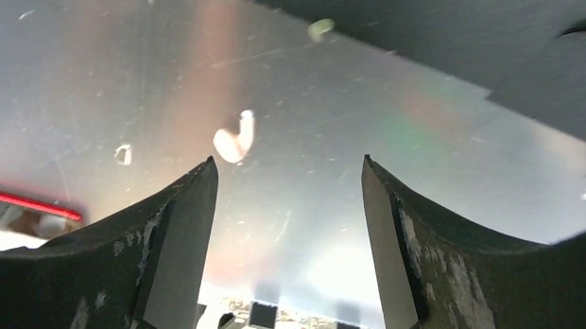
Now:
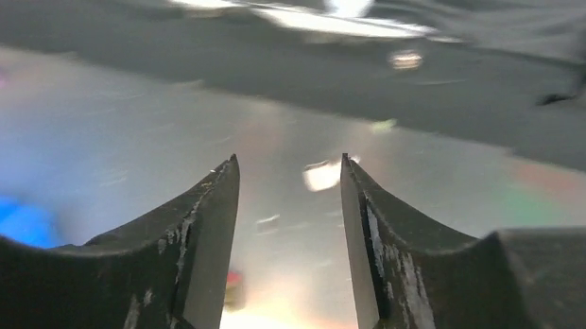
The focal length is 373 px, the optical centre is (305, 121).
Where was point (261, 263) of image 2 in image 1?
[106, 198]
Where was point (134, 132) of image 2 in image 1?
out of view
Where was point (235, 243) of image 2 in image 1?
[65, 172]
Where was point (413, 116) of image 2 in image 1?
[369, 20]
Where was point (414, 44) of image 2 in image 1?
out of view
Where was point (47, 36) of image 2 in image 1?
out of view
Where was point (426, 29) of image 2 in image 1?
out of view
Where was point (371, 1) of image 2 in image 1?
out of view
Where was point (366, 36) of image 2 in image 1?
out of view
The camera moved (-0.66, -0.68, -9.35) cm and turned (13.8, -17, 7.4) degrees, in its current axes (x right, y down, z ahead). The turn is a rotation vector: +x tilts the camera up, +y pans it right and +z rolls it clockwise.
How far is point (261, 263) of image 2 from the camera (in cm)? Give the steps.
In image 1: (106, 198)
Lens distortion: small
Corrected for the turn = (106, 198) rotated by (-13.8, 17, -7.4) degrees = (238, 304)
Parallax in y = 304 - 263 = 41 px
Pixels from centre = 304 - 121 = 183 px
Depth = (focal length * move down - pixels from centre * move ahead) / parallax = (373 * (-0.68) - 183 * (-9.35)) / 41 = (-253.64 - (-1711.05)) / 41 = 1457.41 / 41 = 35.5 cm
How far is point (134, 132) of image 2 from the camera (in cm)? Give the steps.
In image 1: out of view, so can't triangulate
Depth ~ 28.0 cm
